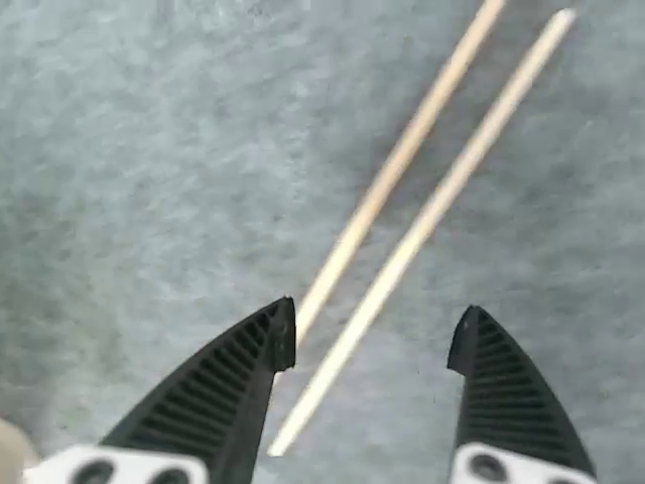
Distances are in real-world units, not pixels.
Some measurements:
How long would a straight line from point (82, 323) to point (387, 73) be?
Answer:
about 15.5 cm
Determine the distance from point (3, 414) to point (15, 374).
Answer:
about 2.0 cm
is point (3, 414) further away than 40 cm from cam
Answer:
no
Quick one: point (15, 374) nearer the lens than point (387, 73)?
Answer:
no
Estimate depth: point (82, 323).
Answer:
about 18.6 cm
What distance separates point (292, 292) from the camera?
Answer:
about 17.4 cm
Let me know the depth of point (337, 253).
Answer:
about 17.2 cm
